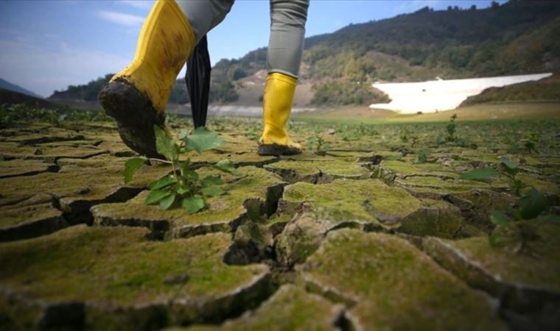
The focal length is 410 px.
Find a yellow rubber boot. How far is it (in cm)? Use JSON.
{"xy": [278, 116], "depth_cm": 165.7}
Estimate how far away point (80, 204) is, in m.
0.966
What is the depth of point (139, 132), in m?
1.177
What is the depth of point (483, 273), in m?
0.651
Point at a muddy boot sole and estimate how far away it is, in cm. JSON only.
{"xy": [132, 116], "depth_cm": 113.4}
